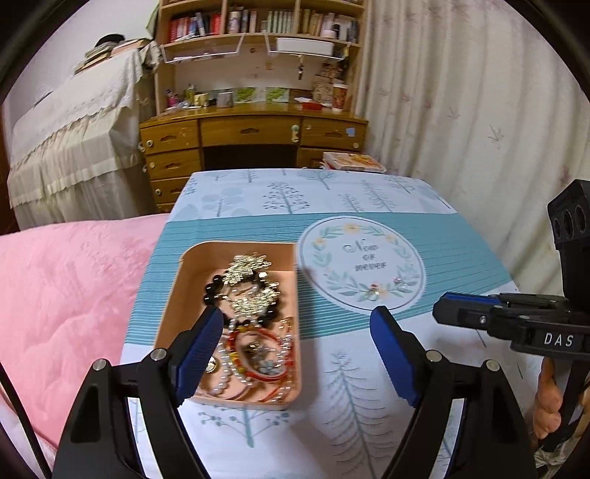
Give me the range from the camera to the point at (426,186).
A. 118.9 cm
B. 246.3 cm
C. 510.2 cm
D. 57.4 cm
D
How much more depth does the point at (239,100) have than the point at (119,289)?
A. 40.9 cm
B. 89.1 cm
B
Work out whether the point at (429,359) or the point at (246,144) is the more distant one.
A. the point at (429,359)
B. the point at (246,144)
B
Identify whichever of the point at (358,331) and the point at (298,158) lies farther from the camera.
A. the point at (358,331)
B. the point at (298,158)
B
distance from the point at (426,186) to the point at (298,158)?
A. 38.0 cm
B. 20.2 cm
C. 71.3 cm
D. 10.8 cm
C
Could you tell me how far apart the point at (239,100) and the point at (429,359) really are?
A. 79.1 cm
B. 166.0 cm
B
